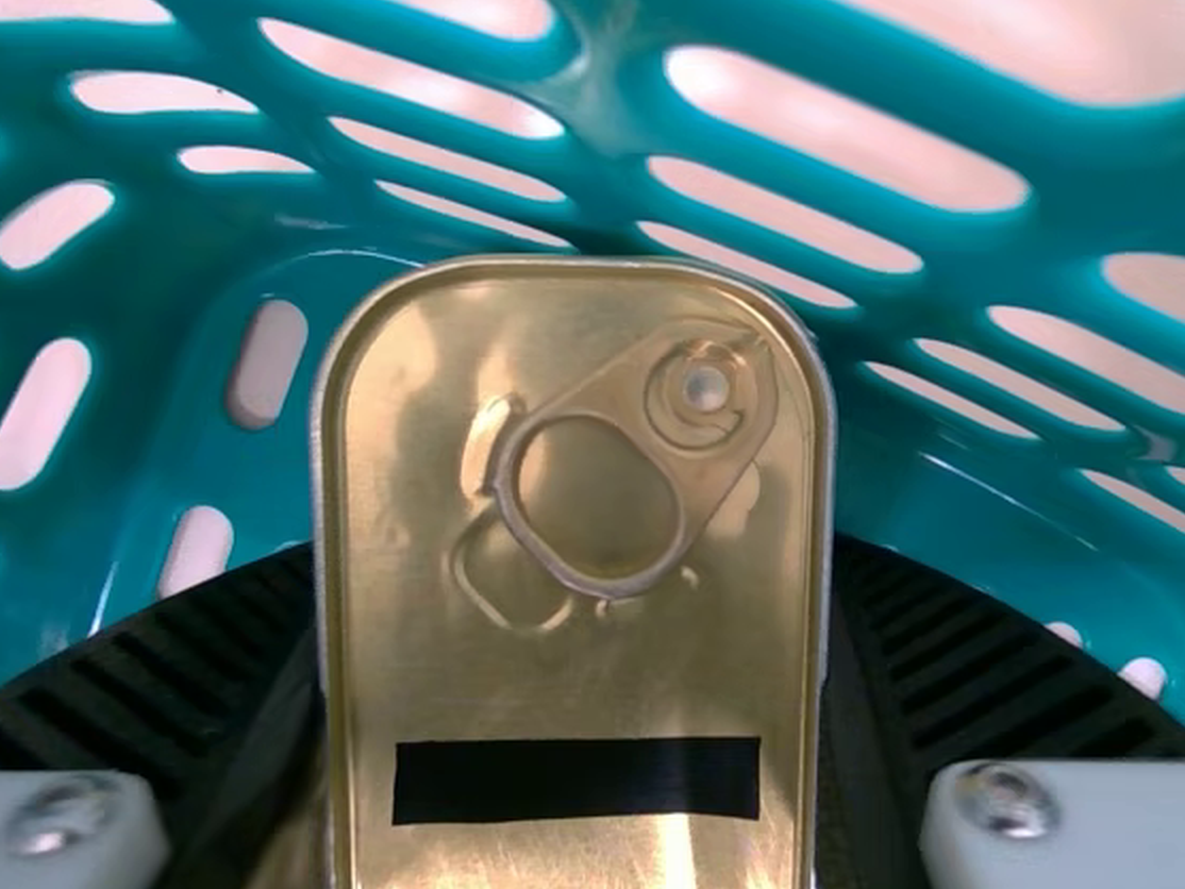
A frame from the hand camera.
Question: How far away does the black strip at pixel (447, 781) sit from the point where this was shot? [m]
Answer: 0.093 m

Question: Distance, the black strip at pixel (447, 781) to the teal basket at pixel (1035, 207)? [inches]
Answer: 3.2 in

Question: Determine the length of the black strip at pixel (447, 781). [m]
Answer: 0.041 m

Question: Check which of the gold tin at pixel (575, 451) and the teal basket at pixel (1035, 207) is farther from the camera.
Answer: The gold tin

